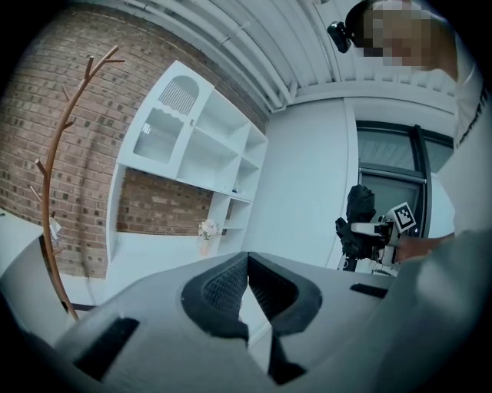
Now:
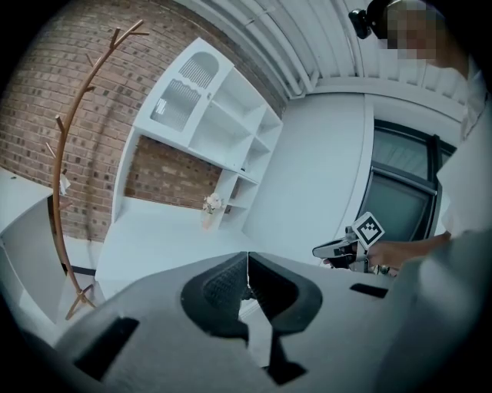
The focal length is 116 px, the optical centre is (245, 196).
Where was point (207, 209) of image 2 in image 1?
[203, 236]
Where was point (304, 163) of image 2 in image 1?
[293, 175]
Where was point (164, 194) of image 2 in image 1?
[157, 224]
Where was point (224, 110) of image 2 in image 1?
[208, 135]
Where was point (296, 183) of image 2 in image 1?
[288, 195]
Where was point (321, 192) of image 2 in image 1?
[314, 201]
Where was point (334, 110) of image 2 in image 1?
[315, 119]
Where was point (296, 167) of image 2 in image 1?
[286, 180]
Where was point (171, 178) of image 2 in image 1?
[163, 207]
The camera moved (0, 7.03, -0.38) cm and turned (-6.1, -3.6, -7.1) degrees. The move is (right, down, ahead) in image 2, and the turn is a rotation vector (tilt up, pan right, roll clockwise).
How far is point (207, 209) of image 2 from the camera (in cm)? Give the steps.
In image 1: (203, 236)
Lens distortion: small
Corrected for the turn = (203, 236) rotated by (6.1, 3.6, 7.1) degrees = (208, 217)
Parallax in y = 217 - 209 = 8 px, too small to triangulate
Depth ≈ 85.9 cm
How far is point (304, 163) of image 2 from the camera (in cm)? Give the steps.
In image 1: (293, 175)
Lens distortion: small
Corrected for the turn = (293, 175) rotated by (6.1, 3.6, 7.1) degrees = (306, 168)
Parallax in y = 168 - 163 = 5 px, too small to triangulate
Depth ≈ 111.8 cm
